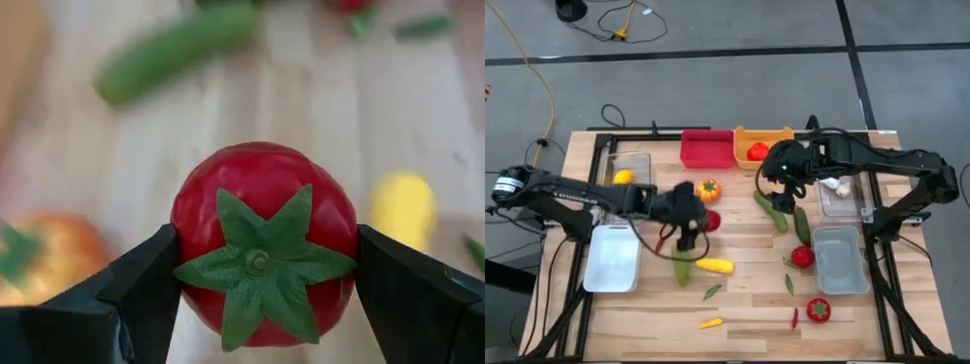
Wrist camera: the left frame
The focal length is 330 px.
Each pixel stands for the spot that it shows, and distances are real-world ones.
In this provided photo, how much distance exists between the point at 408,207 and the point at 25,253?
24.7 cm

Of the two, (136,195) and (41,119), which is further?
(41,119)

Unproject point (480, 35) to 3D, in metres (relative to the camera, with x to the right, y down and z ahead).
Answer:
(0.229, -0.141, 0.317)

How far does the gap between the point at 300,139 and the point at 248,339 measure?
0.219 m

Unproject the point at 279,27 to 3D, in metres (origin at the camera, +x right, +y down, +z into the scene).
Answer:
(0.037, -0.158, 0.335)

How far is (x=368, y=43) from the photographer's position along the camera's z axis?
321 millimetres

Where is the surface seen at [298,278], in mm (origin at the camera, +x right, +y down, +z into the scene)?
(15, 26, 88)

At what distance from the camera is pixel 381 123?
28.7 cm

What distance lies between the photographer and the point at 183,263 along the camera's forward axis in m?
0.096

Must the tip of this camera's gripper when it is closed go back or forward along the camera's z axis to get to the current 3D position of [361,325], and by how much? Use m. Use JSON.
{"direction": "forward", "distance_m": 0.118}

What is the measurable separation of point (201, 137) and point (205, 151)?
15 mm

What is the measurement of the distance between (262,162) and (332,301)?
45 mm

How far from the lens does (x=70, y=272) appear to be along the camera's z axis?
0.199 m

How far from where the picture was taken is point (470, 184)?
0.857 feet

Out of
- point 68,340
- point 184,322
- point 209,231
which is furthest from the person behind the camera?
point 184,322

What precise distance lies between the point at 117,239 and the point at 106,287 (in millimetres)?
211

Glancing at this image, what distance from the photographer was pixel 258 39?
33.1 cm

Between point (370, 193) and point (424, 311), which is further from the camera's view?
point (370, 193)

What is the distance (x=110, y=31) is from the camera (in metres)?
0.347

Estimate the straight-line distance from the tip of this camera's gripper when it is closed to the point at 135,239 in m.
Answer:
0.179

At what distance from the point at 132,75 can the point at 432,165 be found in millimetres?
263

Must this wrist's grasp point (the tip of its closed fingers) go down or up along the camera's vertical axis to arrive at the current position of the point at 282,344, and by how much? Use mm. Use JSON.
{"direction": "down", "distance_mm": 26}

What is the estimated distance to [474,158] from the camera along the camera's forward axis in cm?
26.9

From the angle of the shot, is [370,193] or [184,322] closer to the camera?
[184,322]

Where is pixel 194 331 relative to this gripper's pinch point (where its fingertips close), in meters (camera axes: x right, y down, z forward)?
(-0.043, 0.086, 0.122)

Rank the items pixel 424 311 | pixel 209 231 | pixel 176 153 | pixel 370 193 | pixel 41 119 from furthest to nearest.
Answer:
pixel 41 119 → pixel 176 153 → pixel 370 193 → pixel 209 231 → pixel 424 311

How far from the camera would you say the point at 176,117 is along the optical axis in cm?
30.1
